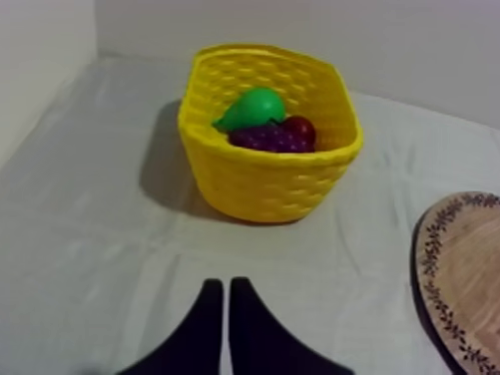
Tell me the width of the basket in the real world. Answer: 17.7 cm
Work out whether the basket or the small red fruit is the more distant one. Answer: The small red fruit
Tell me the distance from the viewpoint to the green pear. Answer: 49.0 cm
